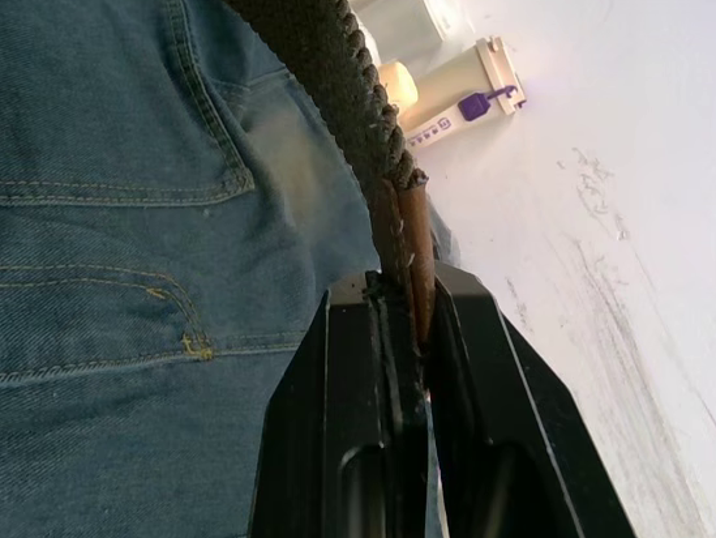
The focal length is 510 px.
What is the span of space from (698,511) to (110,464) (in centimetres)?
57.5

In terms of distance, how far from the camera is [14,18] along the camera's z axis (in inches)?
8.34

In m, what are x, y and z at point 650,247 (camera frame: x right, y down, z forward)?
(0.324, -0.024, 0.554)

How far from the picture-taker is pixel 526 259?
59.8cm

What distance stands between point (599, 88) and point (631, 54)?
5.1cm

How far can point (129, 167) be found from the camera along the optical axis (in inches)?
9.69

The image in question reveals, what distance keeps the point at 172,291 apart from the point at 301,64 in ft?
0.557

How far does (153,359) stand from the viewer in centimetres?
21.8

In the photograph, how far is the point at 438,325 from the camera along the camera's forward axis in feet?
0.245

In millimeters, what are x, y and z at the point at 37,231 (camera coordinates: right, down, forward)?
(-120, -14, 190)

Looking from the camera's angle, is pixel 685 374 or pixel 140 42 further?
pixel 685 374

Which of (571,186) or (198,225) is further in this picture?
(571,186)

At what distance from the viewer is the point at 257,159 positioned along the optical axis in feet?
1.061

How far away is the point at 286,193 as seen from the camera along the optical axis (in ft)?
1.124

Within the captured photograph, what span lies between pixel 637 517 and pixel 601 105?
0.454 metres

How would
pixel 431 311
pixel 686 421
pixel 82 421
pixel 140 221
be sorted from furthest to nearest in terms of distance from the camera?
1. pixel 686 421
2. pixel 140 221
3. pixel 82 421
4. pixel 431 311

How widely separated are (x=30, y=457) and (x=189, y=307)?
0.097 meters

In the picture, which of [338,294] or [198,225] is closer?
[338,294]

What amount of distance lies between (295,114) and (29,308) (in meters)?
0.311

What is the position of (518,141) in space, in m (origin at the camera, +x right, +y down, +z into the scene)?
(0.194, -0.154, 0.607)

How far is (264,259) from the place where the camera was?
1.029 feet

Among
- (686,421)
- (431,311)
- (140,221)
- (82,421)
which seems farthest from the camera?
(686,421)

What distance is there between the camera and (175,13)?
0.312 meters
